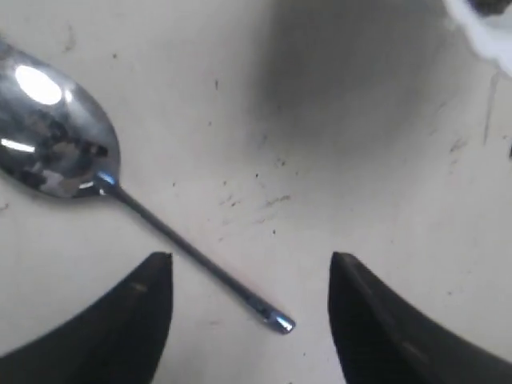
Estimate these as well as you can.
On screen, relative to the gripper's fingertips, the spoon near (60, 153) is higher.
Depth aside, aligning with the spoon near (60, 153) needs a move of 69 mm left and 30 mm up.
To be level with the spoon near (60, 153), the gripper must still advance 35 mm.
